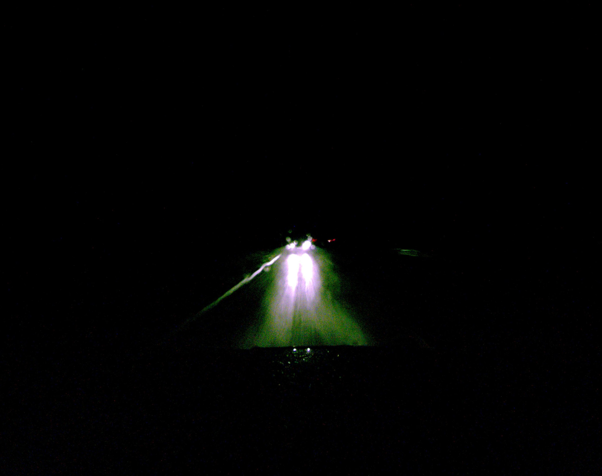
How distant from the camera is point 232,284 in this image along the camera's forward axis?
23.4 feet

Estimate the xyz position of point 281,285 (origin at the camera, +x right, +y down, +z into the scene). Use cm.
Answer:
(-78, 164, 775)

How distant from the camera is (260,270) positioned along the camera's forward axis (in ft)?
35.0

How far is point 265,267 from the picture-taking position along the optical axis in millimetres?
11945

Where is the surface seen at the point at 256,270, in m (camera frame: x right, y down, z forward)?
(-2.24, 1.47, 10.31)

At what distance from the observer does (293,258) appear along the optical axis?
17.7 m

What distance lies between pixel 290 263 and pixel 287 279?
5453mm

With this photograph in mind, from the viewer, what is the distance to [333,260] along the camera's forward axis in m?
15.3

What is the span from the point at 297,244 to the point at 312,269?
13232 mm

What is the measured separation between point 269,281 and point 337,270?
3.91 metres

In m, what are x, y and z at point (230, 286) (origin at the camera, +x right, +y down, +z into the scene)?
(-2.31, 1.48, 6.78)

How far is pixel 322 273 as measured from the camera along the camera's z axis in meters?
10.0

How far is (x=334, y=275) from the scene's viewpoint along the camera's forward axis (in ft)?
30.5

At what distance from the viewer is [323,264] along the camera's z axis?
517 inches

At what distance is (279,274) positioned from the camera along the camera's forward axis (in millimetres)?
9921

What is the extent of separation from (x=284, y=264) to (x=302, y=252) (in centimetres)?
1077
